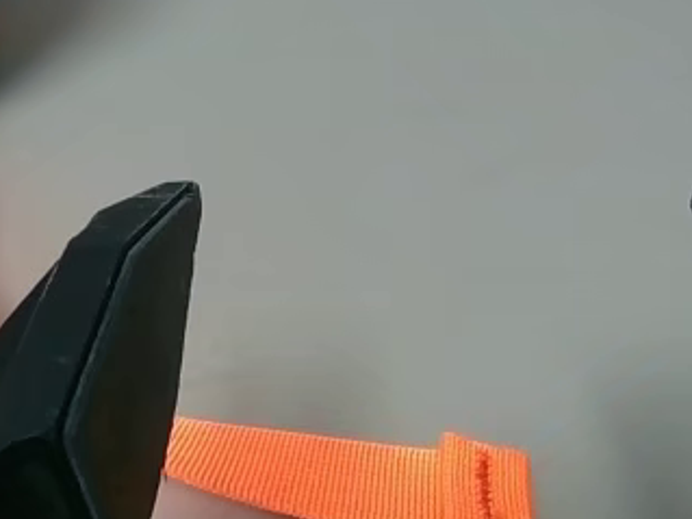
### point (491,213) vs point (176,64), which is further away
point (176,64)

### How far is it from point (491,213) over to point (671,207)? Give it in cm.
5.2

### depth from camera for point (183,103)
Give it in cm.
25.0

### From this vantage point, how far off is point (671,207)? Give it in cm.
23.2

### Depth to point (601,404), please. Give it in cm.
18.7

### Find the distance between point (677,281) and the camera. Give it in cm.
21.4

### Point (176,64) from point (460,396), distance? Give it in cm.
14.0

